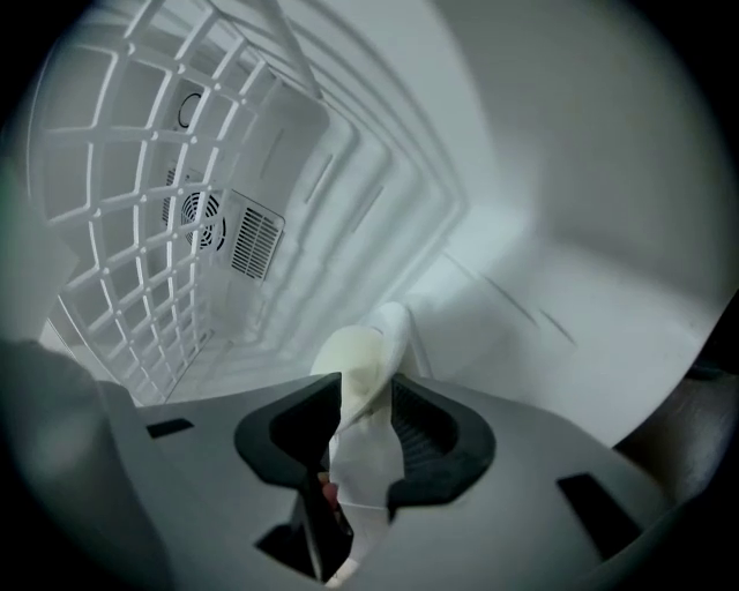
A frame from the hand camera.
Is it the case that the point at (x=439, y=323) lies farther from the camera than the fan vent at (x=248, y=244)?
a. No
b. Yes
a.

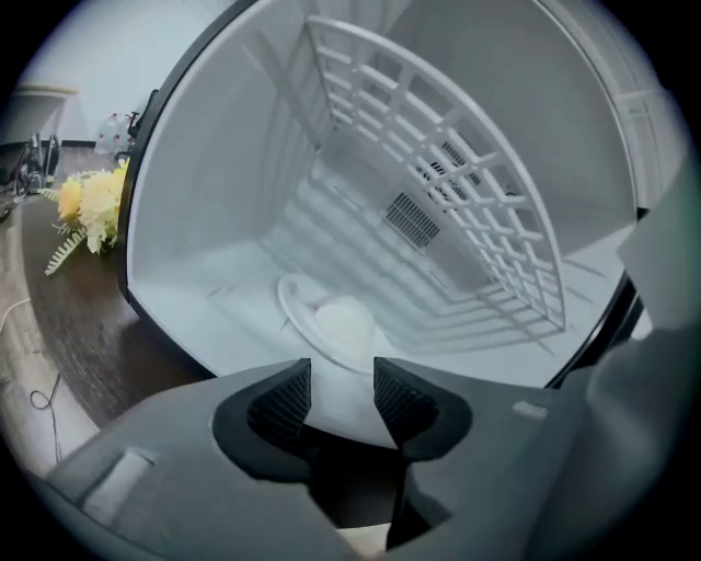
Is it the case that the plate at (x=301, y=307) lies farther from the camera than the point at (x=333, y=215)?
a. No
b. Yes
a.

